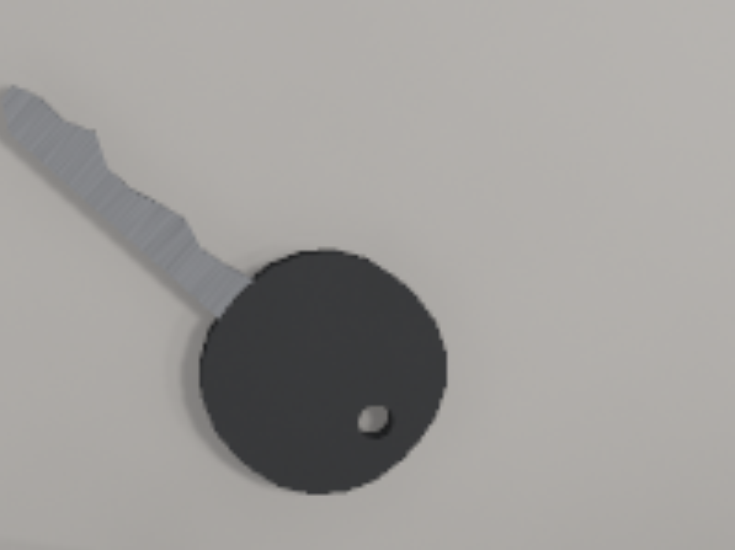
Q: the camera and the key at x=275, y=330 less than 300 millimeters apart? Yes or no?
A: Yes
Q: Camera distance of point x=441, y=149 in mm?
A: Maybe 167 millimeters.
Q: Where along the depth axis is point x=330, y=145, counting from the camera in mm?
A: I'd estimate 164 millimeters.
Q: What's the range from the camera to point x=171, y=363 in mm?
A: Close to 164 millimeters.
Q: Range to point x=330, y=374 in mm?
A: Around 165 millimeters.
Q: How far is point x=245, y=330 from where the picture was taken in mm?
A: Approximately 162 millimeters.
